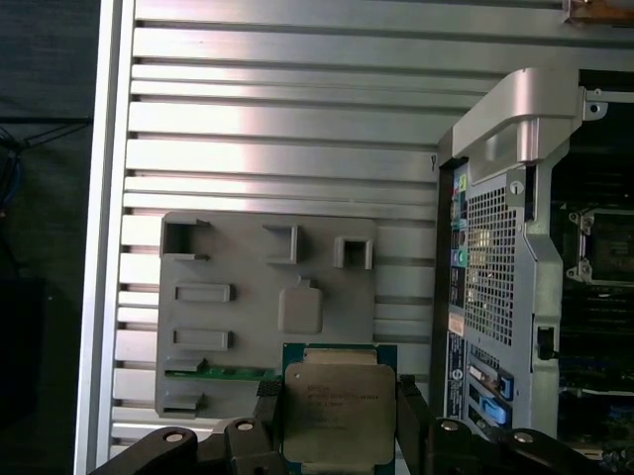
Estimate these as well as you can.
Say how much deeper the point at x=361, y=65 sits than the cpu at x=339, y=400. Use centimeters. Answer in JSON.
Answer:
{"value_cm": 26.2}
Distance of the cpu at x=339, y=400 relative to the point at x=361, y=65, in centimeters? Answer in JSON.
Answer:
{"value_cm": 36.2}
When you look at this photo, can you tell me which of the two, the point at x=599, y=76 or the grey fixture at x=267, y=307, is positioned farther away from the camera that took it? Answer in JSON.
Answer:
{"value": "grey fixture at x=267, y=307"}
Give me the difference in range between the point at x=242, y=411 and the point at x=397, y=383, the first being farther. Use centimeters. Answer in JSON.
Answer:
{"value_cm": 24.4}
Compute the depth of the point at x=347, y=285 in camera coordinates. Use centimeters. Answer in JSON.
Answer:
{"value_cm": 39.9}
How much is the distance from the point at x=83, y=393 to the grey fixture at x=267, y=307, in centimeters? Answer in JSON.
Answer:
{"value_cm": 21.3}
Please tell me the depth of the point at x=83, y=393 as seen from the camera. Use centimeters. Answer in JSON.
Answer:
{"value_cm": 40.4}
